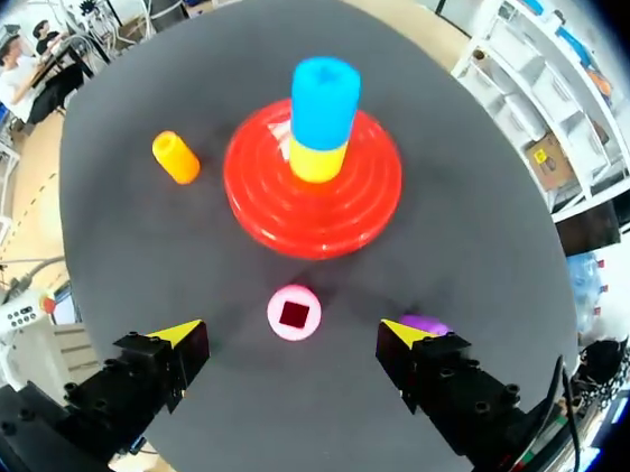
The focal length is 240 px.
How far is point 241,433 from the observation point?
0.538 feet

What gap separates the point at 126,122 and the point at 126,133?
0.087ft

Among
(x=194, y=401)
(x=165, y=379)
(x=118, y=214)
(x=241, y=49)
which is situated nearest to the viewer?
(x=165, y=379)

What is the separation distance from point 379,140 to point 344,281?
14.2 cm

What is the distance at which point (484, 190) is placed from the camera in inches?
9.51

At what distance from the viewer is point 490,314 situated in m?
0.208

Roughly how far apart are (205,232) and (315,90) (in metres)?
0.160

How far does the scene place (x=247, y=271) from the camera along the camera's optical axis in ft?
0.661

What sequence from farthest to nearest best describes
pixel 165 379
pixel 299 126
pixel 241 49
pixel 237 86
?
pixel 241 49, pixel 237 86, pixel 299 126, pixel 165 379

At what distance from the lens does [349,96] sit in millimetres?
114

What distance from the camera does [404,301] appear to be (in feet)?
0.673

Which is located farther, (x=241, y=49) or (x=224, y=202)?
(x=241, y=49)

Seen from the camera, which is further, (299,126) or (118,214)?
(118,214)

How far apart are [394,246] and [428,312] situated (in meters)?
0.075

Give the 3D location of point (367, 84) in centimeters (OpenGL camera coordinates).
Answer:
(7.2, 20.1, -26.3)

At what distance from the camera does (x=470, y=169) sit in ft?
0.806

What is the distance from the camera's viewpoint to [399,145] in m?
0.243

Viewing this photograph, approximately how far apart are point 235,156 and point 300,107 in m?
0.104

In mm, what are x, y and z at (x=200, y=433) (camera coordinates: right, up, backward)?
(-115, -205, -159)

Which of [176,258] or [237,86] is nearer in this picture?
[176,258]

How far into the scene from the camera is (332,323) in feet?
0.645

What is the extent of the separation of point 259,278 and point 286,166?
0.332ft

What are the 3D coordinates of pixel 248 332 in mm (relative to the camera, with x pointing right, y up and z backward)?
(-57, -84, -189)
